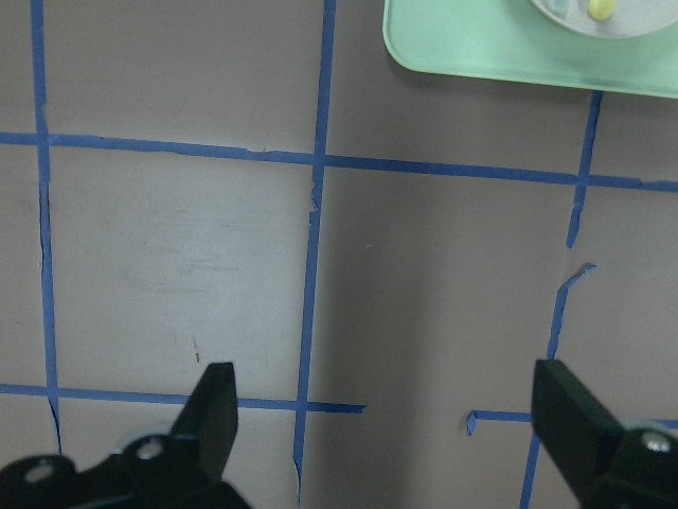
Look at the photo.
how far away is the surface at (x=194, y=145) from the camera in this shot
Roughly is fine.
Depth: 43 cm.
Which is further off, the surface at (x=356, y=60) or the surface at (x=609, y=401)?
I'd go with the surface at (x=609, y=401).
camera to the surface at (x=650, y=229) distance pls
Roughly is fine.
The surface at (x=650, y=229) sits about 46 cm away.
I'd like the distance from the camera to the surface at (x=477, y=489). Roughly is fine.
It's about 52 cm away.
